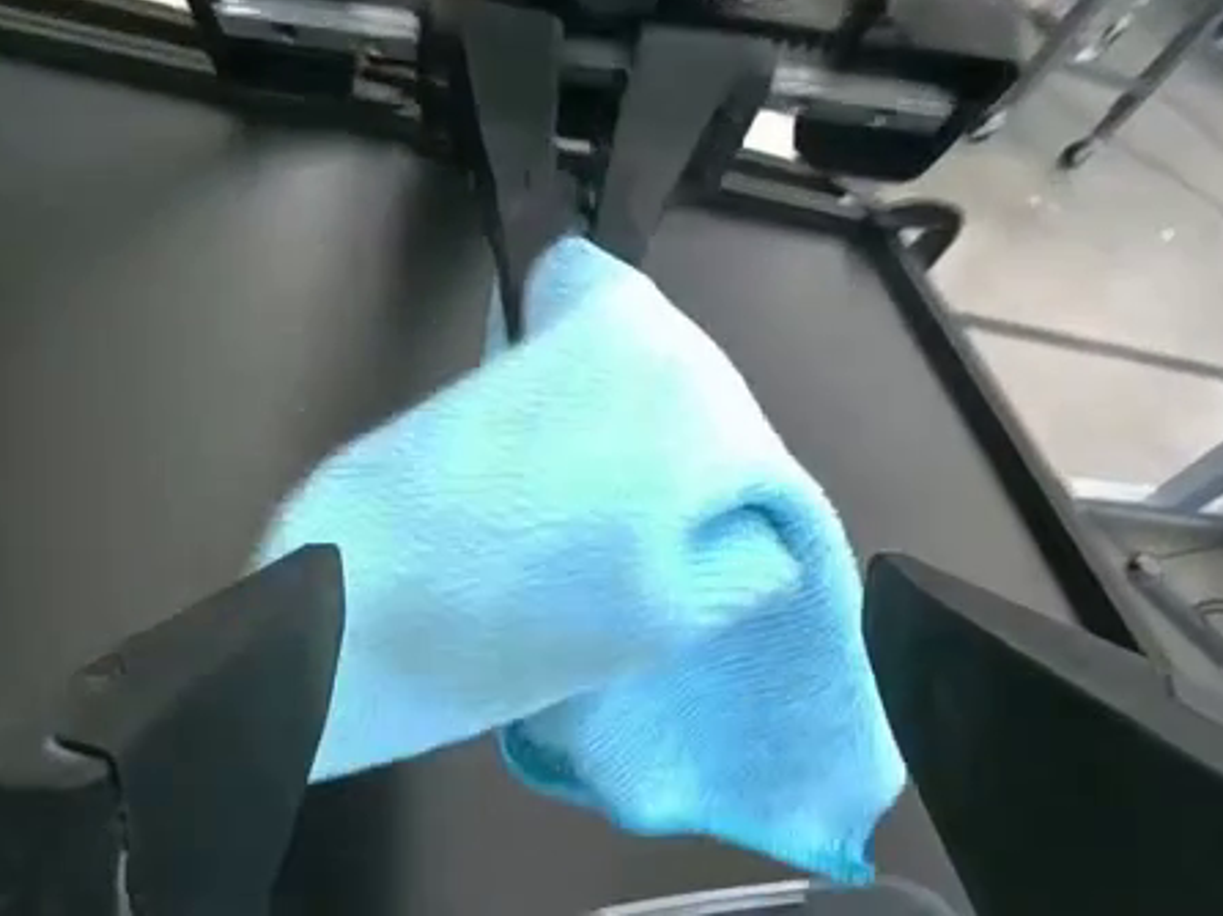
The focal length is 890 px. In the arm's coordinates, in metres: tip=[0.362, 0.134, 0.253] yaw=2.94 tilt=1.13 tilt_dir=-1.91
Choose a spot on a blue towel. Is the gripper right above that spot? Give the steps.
Blue towel: pixel (582, 522)
Going straight down, the gripper lands at: (530, 708)
Gap right in the image ≈ 0.001 m
Gap up in the image ≈ 0.017 m
Image right, in the arm's axes = (cos(yaw), sin(yaw)) = (cos(2.94), sin(2.94)) = (-0.980, 0.200)
Image up, in the arm's axes = (-sin(yaw), cos(yaw)) = (-0.200, -0.980)
Move = gap right * image right + gap up * image up = 0.001 * (-0.980, 0.200) + 0.017 * (-0.200, -0.980) = (-0.004, -0.016) m
Target = tip + move = (0.362, 0.134) + (-0.004, -0.016) = (0.358, 0.118) m
Length of the move = sqrt((-0.004)^2 + (-0.016)^2) = 0.016 m
Lined up (within 0.02 m)? 0.016 < 0.02, so yes
